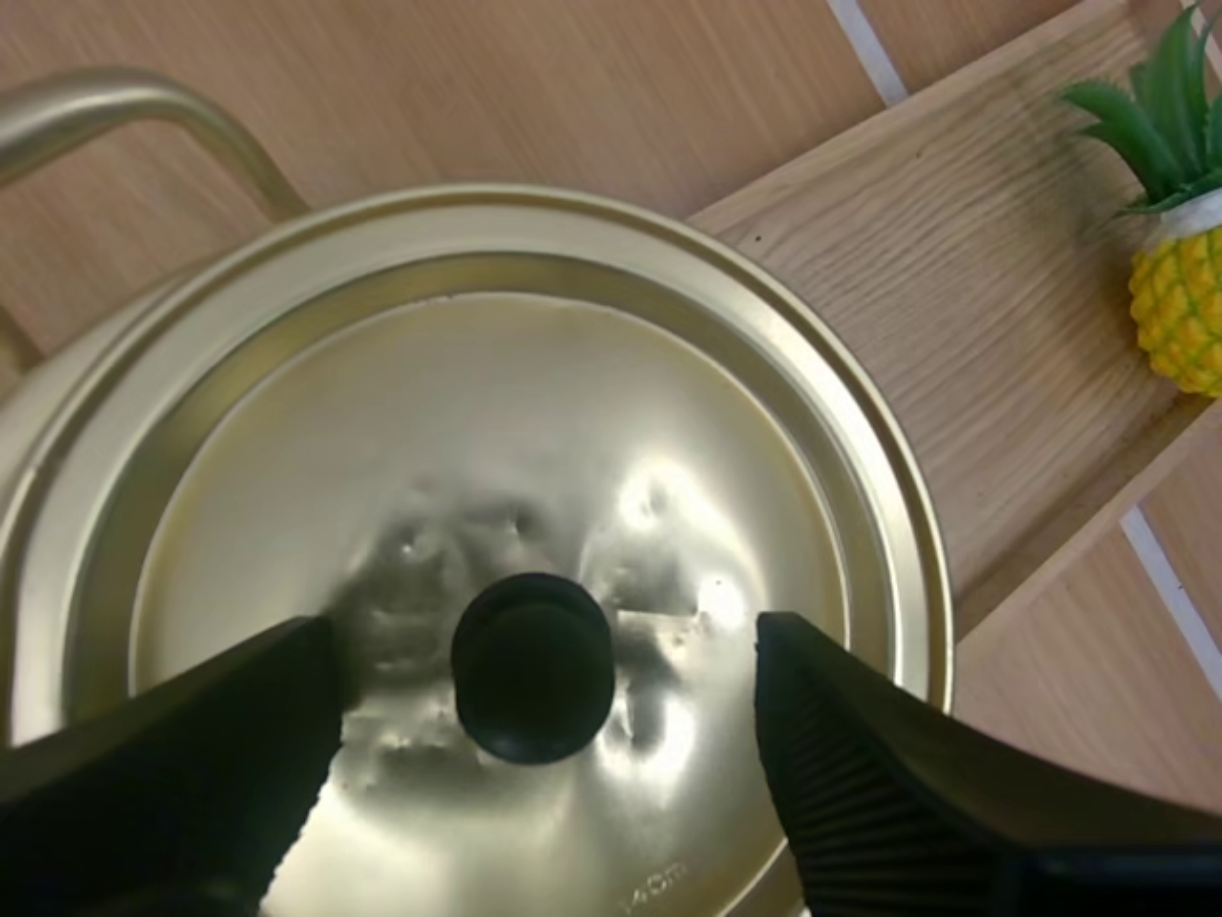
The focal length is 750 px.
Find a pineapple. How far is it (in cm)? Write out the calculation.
Location: (1184, 289)
Opposite edges: (1137, 66), (1193, 391)
Size in the image = √((1193 - 1137)² + (391 - 66)²) = 330 px
Physical size ≈ 11.3 cm
Distance from the camera = focal length · physical size / size in the image = 750 · 11.3 / 330 = 25.7 cm
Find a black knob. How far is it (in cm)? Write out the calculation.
Location: (531, 667)
Opposite edges: (532, 572), (532, 765)
Size in the image = 765 - 572 = 193 px
Physical size ≈ 3.1 cm
Distance from the camera = focal length · physical size / size in the image = 750 · 3.1 / 193 = 12.0 cm
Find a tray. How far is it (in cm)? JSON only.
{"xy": [957, 304], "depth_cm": 25.8}
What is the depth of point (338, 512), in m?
0.128
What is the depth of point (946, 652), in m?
0.153
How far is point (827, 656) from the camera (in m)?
0.095
